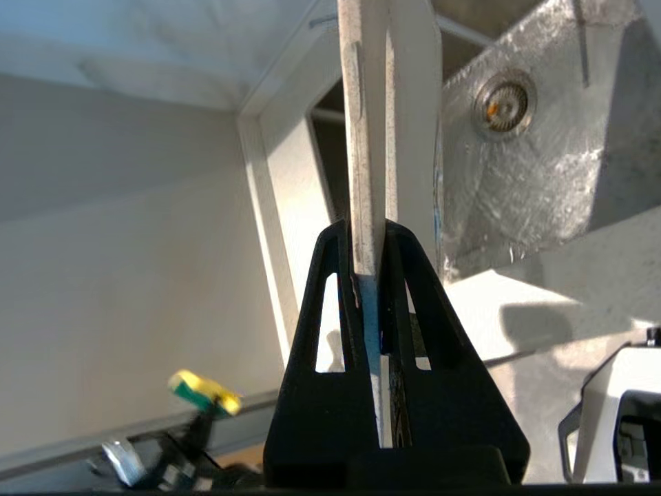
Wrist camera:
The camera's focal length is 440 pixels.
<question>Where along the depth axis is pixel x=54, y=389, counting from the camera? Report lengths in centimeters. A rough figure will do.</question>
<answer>63 cm.</answer>
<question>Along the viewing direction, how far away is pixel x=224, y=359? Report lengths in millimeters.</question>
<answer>Depth: 783 mm.</answer>
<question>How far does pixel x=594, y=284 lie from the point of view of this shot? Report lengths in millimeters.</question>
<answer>430 mm.</answer>
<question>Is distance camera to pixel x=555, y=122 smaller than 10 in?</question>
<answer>no</answer>
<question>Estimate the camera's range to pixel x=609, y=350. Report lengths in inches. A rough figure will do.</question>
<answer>Around 46 in.</answer>
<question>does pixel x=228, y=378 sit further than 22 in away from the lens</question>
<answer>yes</answer>
